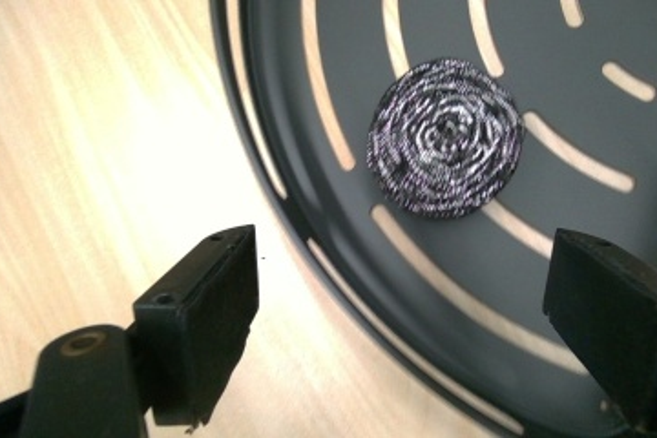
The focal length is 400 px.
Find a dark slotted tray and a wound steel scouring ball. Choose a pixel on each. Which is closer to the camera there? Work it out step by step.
Dark slotted tray: pixel (615, 137), depth ≈ 17.4 cm
Wound steel scouring ball: pixel (446, 137), depth ≈ 14.5 cm
Compare the depths: 14.5 < 17.4
Closer to the camera: wound steel scouring ball
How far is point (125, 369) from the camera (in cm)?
5.6
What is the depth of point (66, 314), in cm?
20.4
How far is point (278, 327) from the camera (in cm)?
19.1
